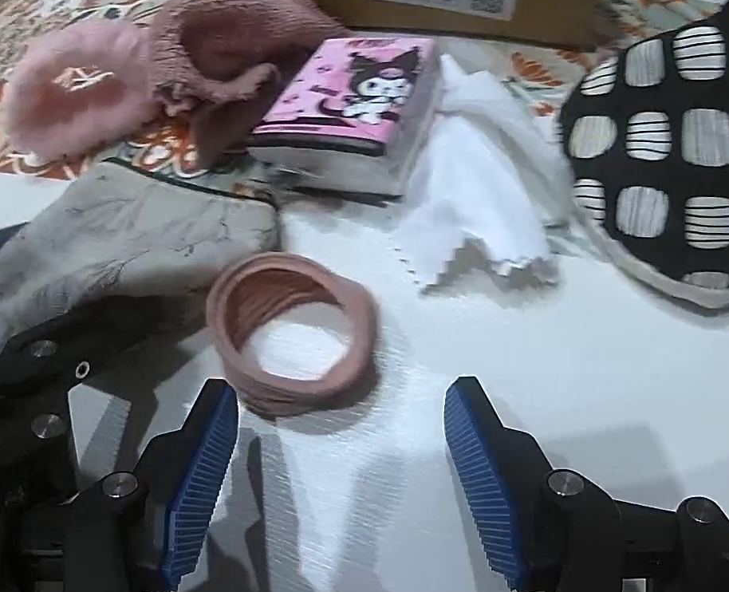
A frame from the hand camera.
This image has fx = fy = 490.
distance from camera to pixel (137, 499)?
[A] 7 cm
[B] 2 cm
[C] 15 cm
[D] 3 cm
A

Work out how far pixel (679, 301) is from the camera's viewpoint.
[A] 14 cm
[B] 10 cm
A

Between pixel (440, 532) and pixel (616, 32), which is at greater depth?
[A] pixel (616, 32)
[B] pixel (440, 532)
A

